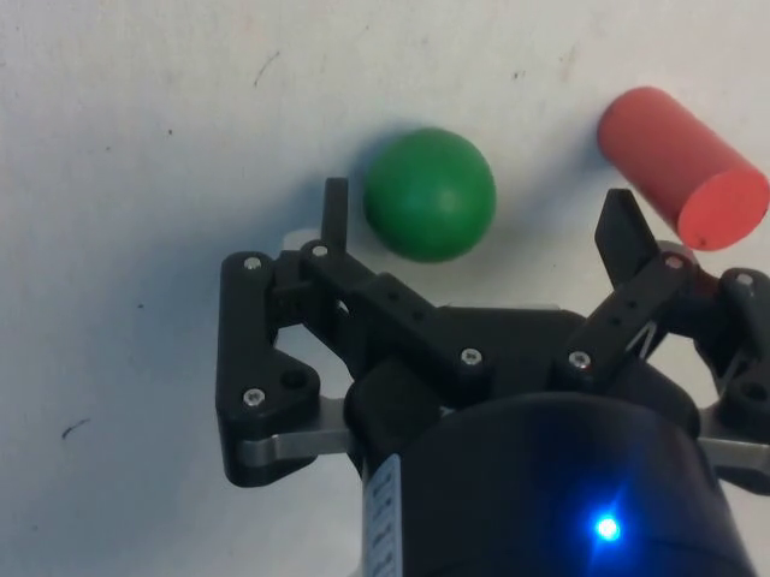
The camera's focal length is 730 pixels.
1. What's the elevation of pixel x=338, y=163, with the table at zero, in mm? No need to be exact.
0
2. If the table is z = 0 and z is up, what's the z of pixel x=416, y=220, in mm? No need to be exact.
38
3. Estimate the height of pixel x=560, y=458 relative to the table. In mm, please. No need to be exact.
160
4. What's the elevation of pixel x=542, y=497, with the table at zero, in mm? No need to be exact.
166
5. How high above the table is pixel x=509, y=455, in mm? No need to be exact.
157
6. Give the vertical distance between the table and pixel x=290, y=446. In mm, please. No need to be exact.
129
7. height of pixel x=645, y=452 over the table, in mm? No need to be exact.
159
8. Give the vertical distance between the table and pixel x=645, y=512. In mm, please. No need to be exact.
170
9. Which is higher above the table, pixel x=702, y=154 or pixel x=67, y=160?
pixel x=702, y=154
